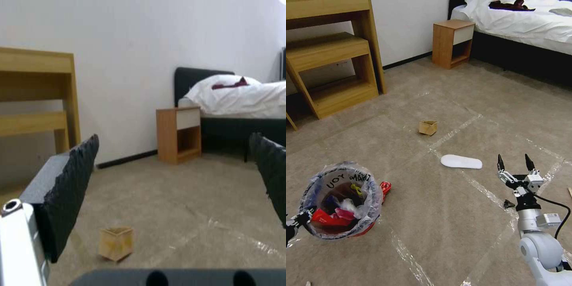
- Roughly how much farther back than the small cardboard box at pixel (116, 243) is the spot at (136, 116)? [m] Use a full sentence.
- The difference in camera distance, the spot at (136, 116) minus the small cardboard box at pixel (116, 243), is 1.5m.
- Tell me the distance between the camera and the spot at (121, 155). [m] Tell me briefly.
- The depth of the spot at (121, 155) is 2.2m.
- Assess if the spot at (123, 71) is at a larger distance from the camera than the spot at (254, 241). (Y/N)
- Y.
